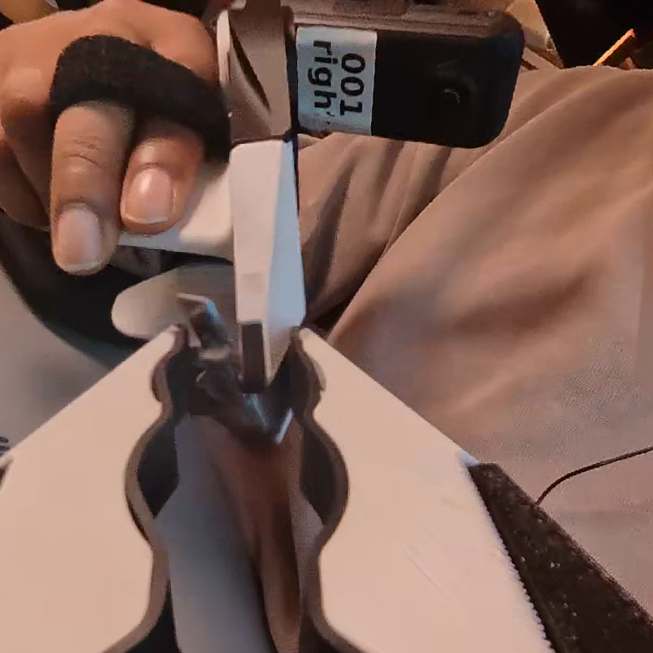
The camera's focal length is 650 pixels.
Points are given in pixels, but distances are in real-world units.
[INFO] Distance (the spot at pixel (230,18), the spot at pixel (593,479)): 206 mm
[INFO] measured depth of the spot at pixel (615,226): 312 mm
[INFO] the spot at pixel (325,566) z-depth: 77 mm
